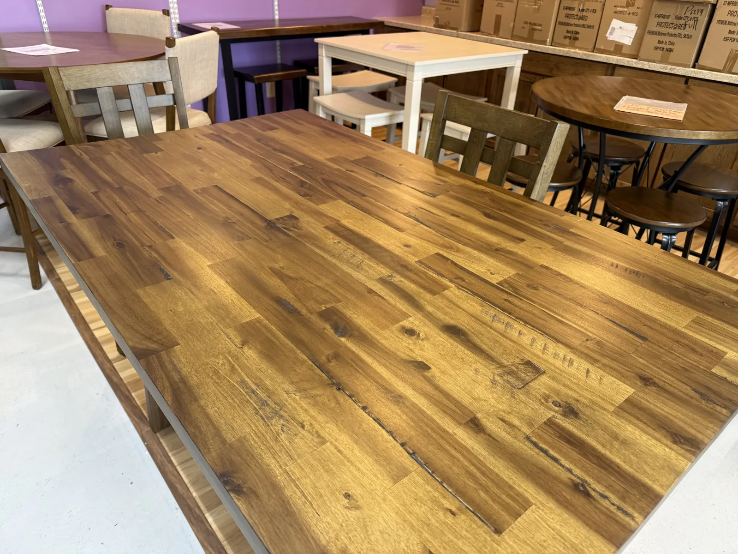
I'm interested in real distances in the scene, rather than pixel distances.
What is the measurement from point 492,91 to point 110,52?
2565mm

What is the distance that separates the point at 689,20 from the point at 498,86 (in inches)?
51.3

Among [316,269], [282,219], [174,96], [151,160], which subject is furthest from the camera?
[174,96]

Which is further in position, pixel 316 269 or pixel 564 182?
pixel 564 182

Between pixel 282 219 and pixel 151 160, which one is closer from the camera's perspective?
pixel 282 219

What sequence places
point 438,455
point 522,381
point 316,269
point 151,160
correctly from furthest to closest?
point 151,160 → point 316,269 → point 522,381 → point 438,455

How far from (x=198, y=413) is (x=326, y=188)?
81 centimetres

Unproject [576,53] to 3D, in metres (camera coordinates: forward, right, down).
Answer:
(3.14, 1.30, -1.40)

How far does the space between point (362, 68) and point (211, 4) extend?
1403 mm

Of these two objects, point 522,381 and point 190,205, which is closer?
point 522,381

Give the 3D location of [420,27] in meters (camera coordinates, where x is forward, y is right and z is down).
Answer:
(4.10, 0.42, -2.04)

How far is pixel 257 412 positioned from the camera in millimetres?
669

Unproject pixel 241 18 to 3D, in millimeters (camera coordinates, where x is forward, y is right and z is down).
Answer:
(3947, -1007, -2030)

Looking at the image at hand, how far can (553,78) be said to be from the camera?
2.49 m

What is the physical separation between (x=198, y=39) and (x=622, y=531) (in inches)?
104

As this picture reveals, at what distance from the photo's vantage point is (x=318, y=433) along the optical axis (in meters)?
0.64

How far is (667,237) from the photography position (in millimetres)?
1969

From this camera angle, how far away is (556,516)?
56 cm

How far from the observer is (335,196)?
130 cm

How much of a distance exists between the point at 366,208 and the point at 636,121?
1231 millimetres

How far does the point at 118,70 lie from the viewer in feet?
5.75

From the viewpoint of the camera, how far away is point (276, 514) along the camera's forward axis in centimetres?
54

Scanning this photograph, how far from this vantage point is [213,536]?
1213mm
